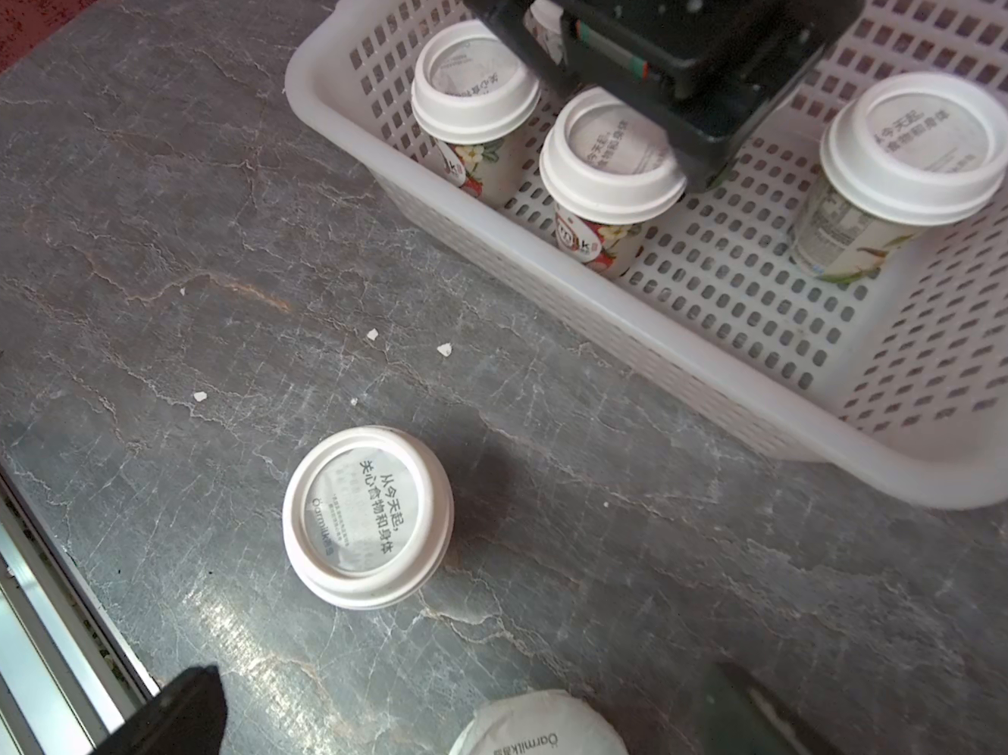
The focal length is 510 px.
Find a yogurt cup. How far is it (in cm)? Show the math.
Pixel: (610, 171)
Edges: (545, 142), (653, 217)
Size in the image = sqrt((653 - 545)^2 + (217 - 142)^2) = 131 px
True size: about 6.2 cm
Depth = focal length * true size / size in the image = 510 * 6.2 / 131 = 24.1 cm
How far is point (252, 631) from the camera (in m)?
0.272
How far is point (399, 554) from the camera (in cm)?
19.9
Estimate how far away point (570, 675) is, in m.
0.247
